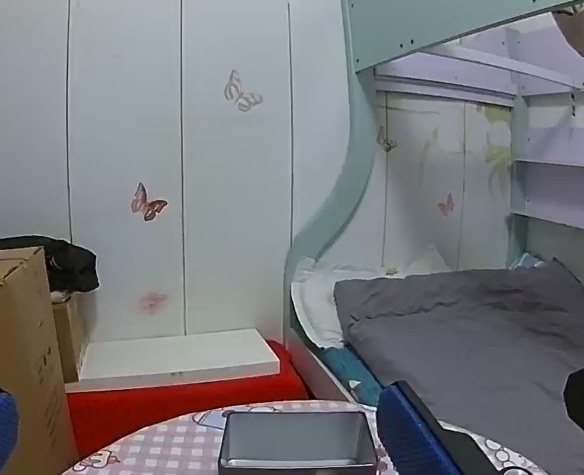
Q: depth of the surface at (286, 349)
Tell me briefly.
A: Close to 1.68 meters.
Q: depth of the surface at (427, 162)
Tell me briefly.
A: Close to 1.80 meters.
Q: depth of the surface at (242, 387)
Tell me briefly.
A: Close to 1.31 meters.
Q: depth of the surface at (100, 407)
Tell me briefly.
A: Close to 1.17 meters.
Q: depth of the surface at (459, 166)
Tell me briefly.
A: Close to 1.85 meters.
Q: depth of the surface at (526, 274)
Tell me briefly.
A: Close to 1.61 meters.
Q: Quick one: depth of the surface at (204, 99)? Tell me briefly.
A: The depth is 1.49 meters.
